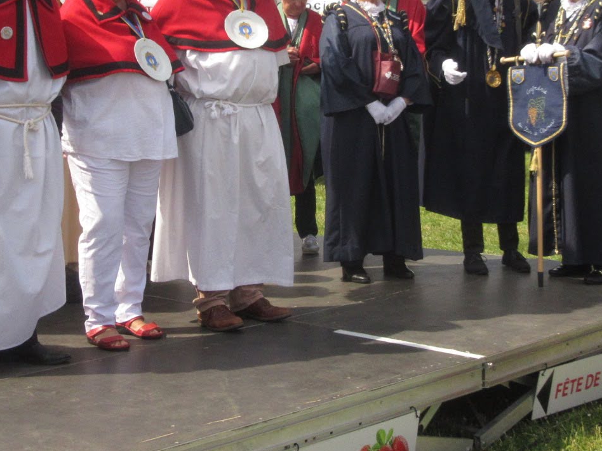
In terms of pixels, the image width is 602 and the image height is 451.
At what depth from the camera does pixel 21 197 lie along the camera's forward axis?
13.2ft

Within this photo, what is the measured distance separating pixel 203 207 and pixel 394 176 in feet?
4.65

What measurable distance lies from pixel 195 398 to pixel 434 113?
295cm

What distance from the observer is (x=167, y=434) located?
3.43 meters

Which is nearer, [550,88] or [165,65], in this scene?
[165,65]

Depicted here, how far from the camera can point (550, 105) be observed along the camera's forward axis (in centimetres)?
576

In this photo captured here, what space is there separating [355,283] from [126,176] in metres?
1.95

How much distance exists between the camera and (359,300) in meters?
5.62

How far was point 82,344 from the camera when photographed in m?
4.65

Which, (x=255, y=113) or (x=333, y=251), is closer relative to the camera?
(x=255, y=113)

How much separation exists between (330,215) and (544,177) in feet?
4.07

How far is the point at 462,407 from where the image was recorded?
5233 millimetres

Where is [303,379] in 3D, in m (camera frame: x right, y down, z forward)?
(0.01, 0.57, 4.12)

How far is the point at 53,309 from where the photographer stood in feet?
14.0

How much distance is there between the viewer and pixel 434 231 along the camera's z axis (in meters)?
10.1

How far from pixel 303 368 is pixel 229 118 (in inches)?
48.5

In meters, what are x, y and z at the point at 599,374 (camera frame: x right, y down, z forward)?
(1.41, 0.70, 5.19)

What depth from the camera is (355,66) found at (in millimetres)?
5812

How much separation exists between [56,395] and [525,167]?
3.52 metres

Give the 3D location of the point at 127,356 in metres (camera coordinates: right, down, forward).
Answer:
(-0.70, 0.53, 4.44)
